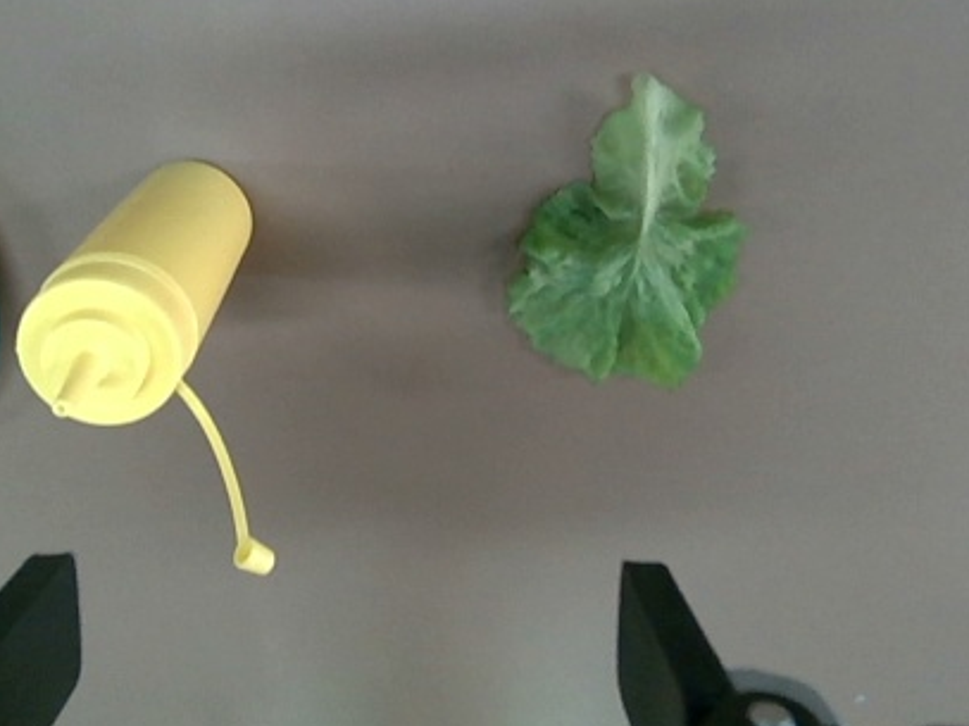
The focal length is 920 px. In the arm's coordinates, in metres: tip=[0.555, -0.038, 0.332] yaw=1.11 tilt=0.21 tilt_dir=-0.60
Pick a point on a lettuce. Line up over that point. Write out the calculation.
Lettuce: pixel (615, 291)
Spot straight below the gripper: (408, 156)
Gap right in the image ≈ 0.110 m
Gap up in the image ≈ -0.071 m
Image right, in the arm's axes = (cos(yaw), sin(yaw)) = (cos(1.11), sin(1.11)) = (0.445, 0.896)
Image up, in the arm's axes = (-sin(yaw), cos(yaw)) = (-0.896, 0.445)
Move = gap right × image right + gap up × image up = 0.110 × (0.445, 0.896) + (-0.071) × (-0.896, 0.445) = (0.113, 0.067) m
Target = tip + move = (0.555, -0.038) + (0.113, 0.067) = (0.668, 0.029) m
Length of the move = √(0.113² + 0.067²) = 0.131 m
Lined up to begin with (within 0.02 m)? 0.131 ≥ 0.02, so no
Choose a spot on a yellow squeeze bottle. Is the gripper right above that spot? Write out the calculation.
Yellow squeeze bottle: pixel (113, 329)
Spot straight below the gripper: (408, 156)
Gap right in the image ≈ -0.103 m
Gap up in the image ≈ -0.024 m
Image right, in the arm's axes = (cos(yaw), sin(yaw)) = (cos(1.11), sin(1.11)) = (0.445, 0.896)
Image up, in the arm's axes = (-sin(yaw), cos(yaw)) = (-0.896, 0.445)
Move = gap right × image right + gap up × image up = -0.103 × (0.445, 0.896) + (-0.024) × (-0.896, 0.445) = (-0.024, -0.103) m
Target = tip + move = (0.555, -0.038) + (-0.024, -0.103) = (0.531, -0.141) m
Length of the move = √((-0.024)² + (-0.103)²) = 0.106 m
Lined up (within 0.02 m)? 0.106 ≥ 0.02, so no
